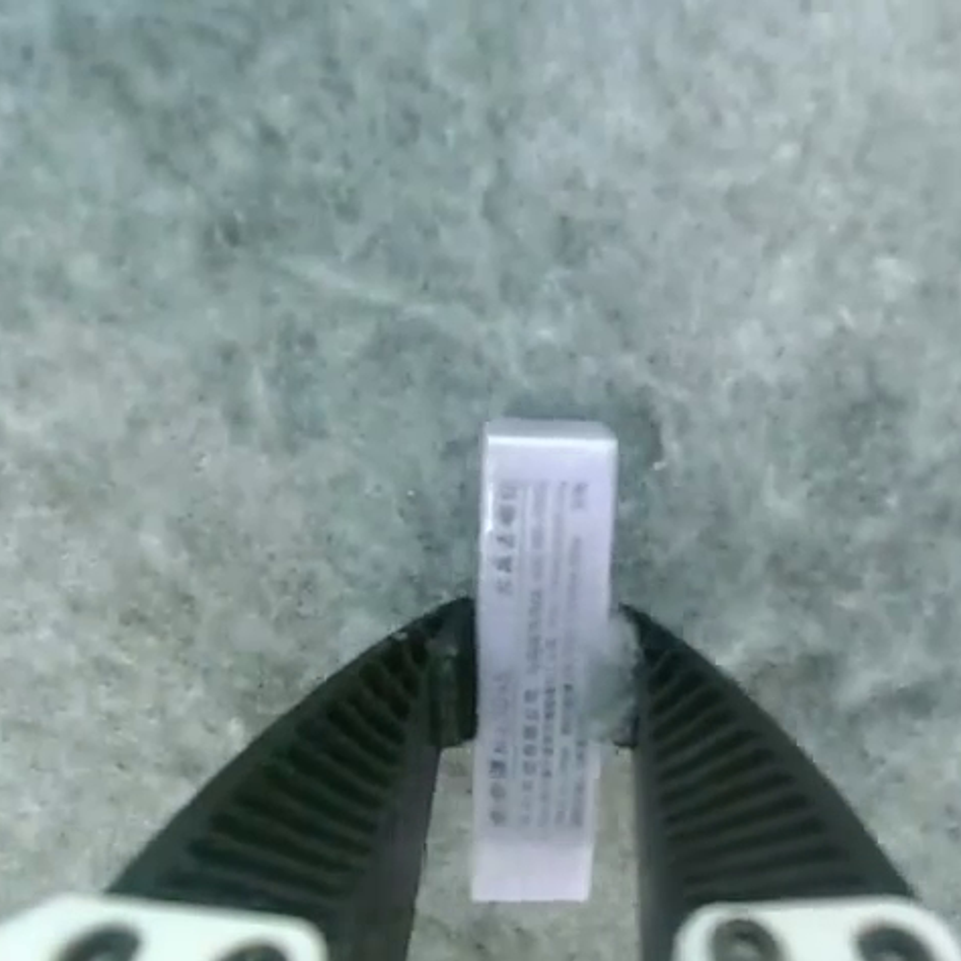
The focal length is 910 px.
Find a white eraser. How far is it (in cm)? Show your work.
Location: (550, 487)
Endpoints: (477, 659), (598, 662)
Size in the image = √((598 − 477)² + (662 − 659)²) = 121 px
Actual size ≈ 1.5 cm
Distance from the camera = focal length × actual size / size in the image = 910 × 1.5 / 121 = 11.3 cm
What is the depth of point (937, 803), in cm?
13.6
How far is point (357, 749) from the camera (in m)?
0.099
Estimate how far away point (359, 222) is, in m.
0.110
